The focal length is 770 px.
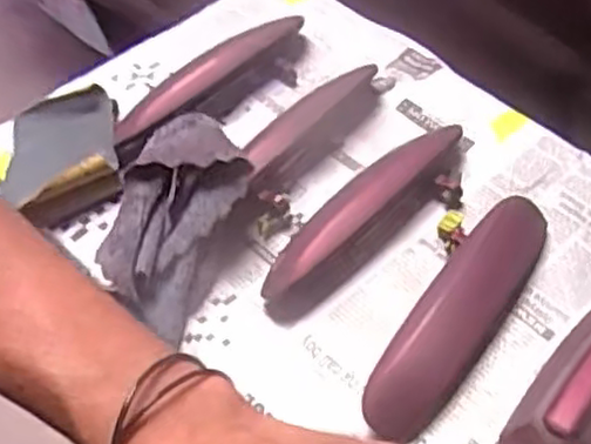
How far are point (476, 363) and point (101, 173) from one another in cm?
26.0

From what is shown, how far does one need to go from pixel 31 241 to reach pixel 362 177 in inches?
7.81

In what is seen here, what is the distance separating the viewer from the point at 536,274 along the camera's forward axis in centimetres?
42.0

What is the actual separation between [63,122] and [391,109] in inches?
8.54

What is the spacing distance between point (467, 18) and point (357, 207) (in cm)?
41.8

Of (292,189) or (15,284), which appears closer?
(15,284)

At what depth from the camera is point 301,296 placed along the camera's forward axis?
44.4cm

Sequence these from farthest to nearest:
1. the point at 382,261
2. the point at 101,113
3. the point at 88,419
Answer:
1. the point at 101,113
2. the point at 382,261
3. the point at 88,419

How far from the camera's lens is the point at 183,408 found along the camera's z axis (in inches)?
12.36

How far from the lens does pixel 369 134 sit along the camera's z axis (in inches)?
20.38

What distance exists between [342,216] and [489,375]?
129 millimetres

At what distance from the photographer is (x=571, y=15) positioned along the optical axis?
0.913 metres

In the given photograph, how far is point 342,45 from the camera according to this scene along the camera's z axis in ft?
1.924

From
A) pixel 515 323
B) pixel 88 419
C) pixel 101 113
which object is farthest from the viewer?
pixel 101 113

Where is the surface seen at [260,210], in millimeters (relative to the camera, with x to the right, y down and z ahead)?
(-19, -6, 477)

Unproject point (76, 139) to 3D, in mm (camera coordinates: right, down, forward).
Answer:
(-141, -52, 564)

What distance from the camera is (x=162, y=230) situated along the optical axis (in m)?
0.448

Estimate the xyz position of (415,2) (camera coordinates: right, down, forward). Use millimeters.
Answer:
(129, -229, 838)

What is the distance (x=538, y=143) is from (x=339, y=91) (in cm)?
13.8

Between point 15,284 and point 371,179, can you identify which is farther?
point 371,179

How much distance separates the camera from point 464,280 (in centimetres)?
40.9

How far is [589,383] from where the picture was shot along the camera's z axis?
313mm

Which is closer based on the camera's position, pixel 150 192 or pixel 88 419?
pixel 88 419
